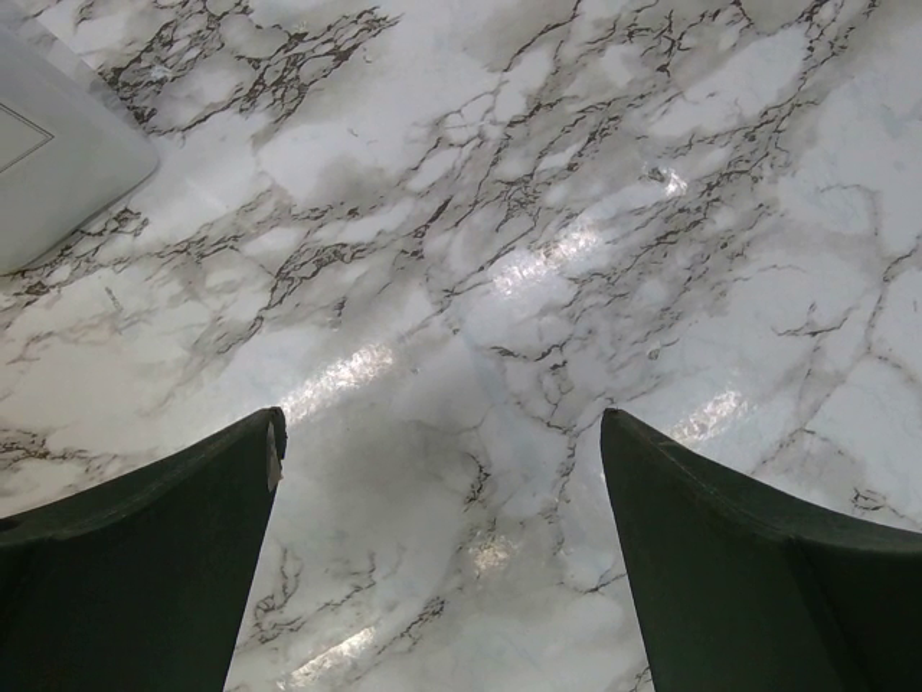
Input: In a straight line, how far is the white bottle from the fingertips? No need to be exact.
Output: Approximately 14 centimeters.
